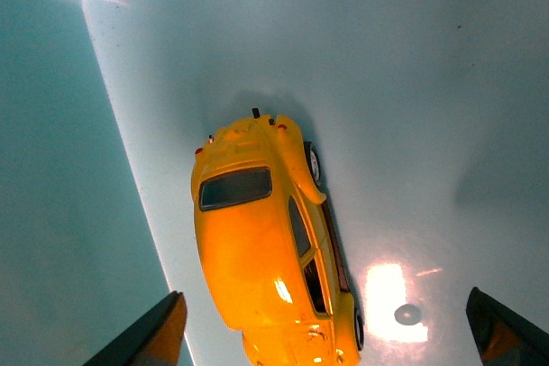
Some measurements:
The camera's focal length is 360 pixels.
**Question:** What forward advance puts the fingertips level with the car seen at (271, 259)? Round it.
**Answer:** Roughly 1 cm.

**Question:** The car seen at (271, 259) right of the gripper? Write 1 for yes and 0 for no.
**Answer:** 0

